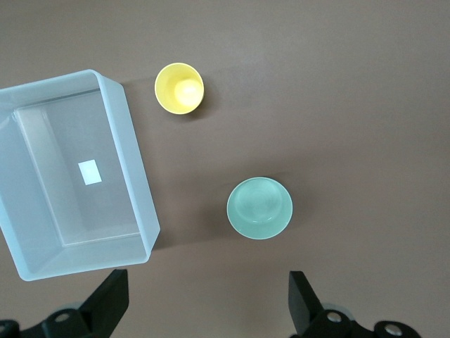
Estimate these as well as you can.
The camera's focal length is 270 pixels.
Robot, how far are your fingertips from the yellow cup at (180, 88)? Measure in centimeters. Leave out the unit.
40.1
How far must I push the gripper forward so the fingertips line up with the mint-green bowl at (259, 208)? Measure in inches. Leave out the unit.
14.7
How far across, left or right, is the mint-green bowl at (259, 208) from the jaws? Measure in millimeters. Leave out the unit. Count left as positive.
-74
